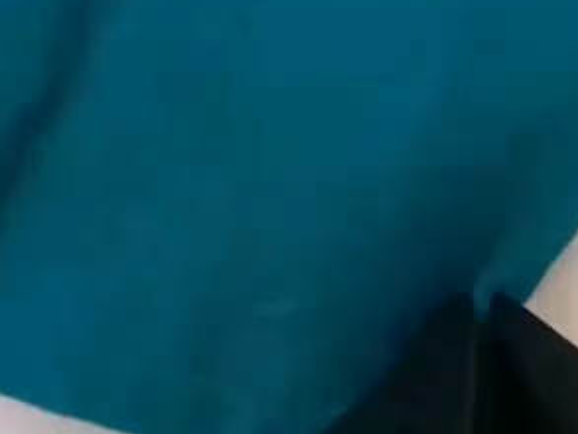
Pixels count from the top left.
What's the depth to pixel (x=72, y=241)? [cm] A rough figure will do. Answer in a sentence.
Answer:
The estimated depth of pixel (x=72, y=241) from the camera is 13 cm.
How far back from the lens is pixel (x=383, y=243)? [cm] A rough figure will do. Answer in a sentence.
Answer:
Pixel (x=383, y=243) sits 12 cm from the camera.
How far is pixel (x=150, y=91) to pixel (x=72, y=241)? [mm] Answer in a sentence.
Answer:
The estimated distance from pixel (x=72, y=241) to pixel (x=150, y=91) is 32 mm.
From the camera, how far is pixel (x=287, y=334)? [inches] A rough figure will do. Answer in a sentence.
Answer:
The depth of pixel (x=287, y=334) is 5 in.
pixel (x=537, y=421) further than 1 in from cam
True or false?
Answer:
True
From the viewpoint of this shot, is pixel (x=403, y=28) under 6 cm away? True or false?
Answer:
False
